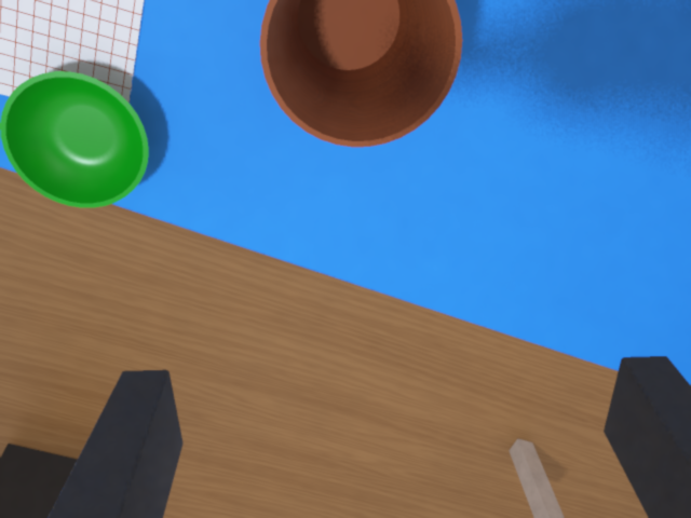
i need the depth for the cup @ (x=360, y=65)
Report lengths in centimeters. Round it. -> 37 centimeters
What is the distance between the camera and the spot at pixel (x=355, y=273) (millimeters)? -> 449 millimeters
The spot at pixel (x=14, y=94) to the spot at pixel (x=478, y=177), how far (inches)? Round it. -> 11 inches
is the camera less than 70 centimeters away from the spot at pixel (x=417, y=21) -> yep
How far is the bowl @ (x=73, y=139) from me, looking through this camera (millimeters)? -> 383 millimeters
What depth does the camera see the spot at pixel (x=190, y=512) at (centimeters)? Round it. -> 168 centimeters
